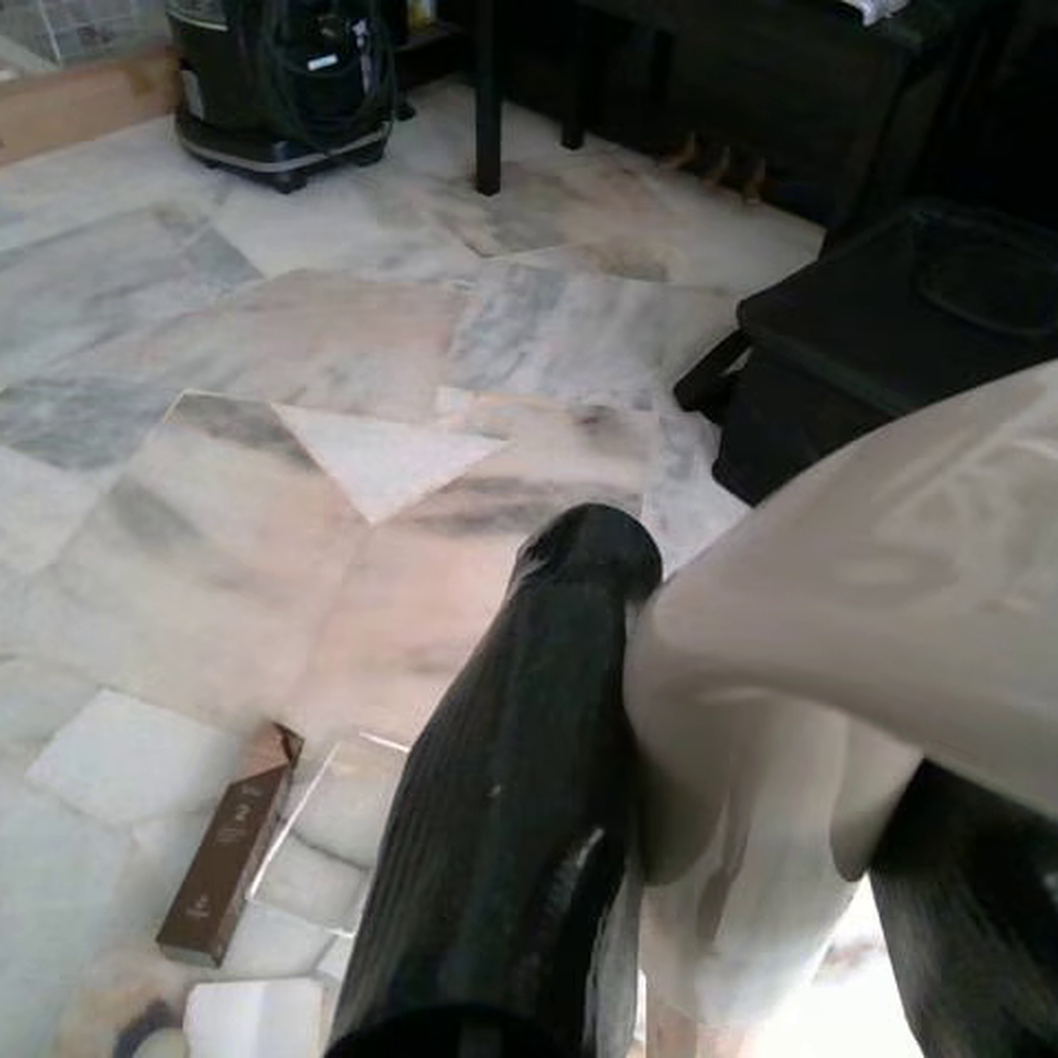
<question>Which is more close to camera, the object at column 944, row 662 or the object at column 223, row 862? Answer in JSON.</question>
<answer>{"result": "object at column 944, row 662"}</answer>
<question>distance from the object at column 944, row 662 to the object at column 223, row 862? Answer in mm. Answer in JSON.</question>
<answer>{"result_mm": 782}</answer>
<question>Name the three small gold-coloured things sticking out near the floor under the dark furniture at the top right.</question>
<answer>Piano pedals</answer>
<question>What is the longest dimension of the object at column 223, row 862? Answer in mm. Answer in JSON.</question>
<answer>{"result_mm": 203}</answer>
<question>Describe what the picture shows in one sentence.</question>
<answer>A view down onto a marble-tiled floor with a long brown object lying on it, black and greyish-beige shapes close to the camera, a black bag-like item at the right, and dark furniture and a black appliance in the background.</answer>
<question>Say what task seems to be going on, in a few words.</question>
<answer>Possibly picking up something from the floor</answer>
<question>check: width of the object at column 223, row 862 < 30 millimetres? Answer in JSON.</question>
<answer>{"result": false}</answer>
